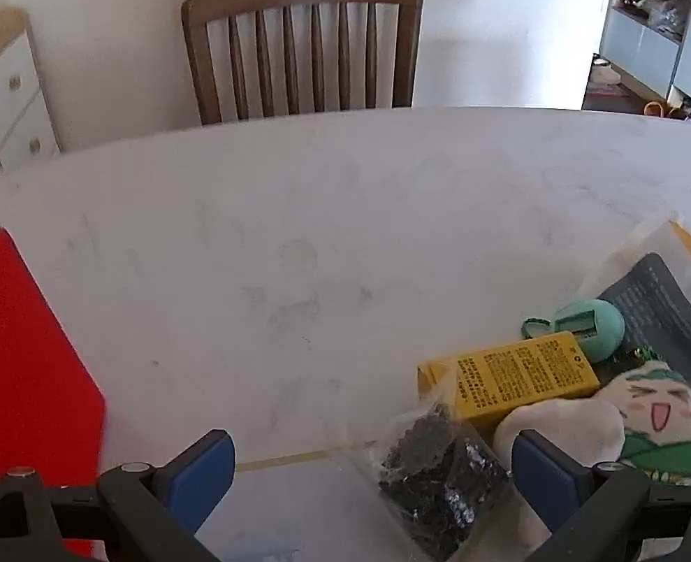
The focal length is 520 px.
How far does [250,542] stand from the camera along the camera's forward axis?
18.4 cm

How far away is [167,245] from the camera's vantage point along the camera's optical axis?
0.31 metres

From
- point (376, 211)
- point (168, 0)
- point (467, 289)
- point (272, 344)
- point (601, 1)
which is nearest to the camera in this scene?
point (272, 344)

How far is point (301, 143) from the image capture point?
0.40 m

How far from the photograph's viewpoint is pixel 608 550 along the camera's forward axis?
0.06m

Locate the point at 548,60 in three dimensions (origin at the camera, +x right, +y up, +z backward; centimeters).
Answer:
(49.5, 55.5, -114.9)

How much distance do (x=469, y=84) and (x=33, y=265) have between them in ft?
3.57

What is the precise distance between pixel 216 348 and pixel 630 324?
203 mm

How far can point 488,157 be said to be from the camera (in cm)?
38.5

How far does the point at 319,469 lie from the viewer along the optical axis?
8.16 inches

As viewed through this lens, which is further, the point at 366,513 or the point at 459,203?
the point at 459,203

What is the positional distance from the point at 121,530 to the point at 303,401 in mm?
158

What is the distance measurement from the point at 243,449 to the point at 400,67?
93.4 centimetres

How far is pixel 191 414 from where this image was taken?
0.743 ft

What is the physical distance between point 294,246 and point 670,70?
8.711ft

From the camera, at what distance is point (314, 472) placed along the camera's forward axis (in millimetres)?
207

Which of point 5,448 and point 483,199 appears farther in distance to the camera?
point 483,199

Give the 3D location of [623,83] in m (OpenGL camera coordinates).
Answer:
(1.519, 1.123, -2.466)

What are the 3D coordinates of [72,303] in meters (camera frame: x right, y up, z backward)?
(-0.162, -0.011, -0.280)

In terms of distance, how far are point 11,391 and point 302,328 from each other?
150mm

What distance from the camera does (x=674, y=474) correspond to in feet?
0.53

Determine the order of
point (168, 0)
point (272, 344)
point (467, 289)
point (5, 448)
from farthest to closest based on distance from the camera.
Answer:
point (168, 0) → point (467, 289) → point (272, 344) → point (5, 448)

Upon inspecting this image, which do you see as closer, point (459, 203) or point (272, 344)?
point (272, 344)
